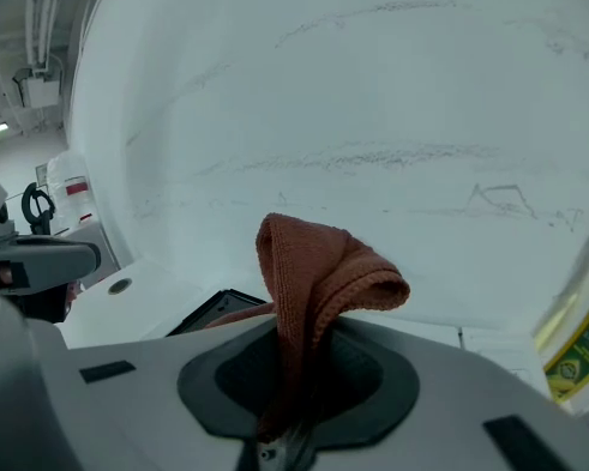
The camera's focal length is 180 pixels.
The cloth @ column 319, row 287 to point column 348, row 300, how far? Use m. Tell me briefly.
Roughly 0.016 meters.
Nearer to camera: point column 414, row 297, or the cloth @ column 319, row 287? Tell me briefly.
The cloth @ column 319, row 287 is the nearer one.
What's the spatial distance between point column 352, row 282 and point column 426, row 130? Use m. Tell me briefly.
Just about 0.106 meters.
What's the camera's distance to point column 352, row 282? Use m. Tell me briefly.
It's 0.089 meters away.
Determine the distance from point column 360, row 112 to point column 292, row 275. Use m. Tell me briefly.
0.114 meters
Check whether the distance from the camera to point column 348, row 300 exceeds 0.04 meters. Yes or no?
Yes
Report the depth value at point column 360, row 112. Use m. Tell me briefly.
Somewhere near 0.103 meters.
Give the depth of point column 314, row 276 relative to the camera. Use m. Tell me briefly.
Somewhere near 0.095 meters.
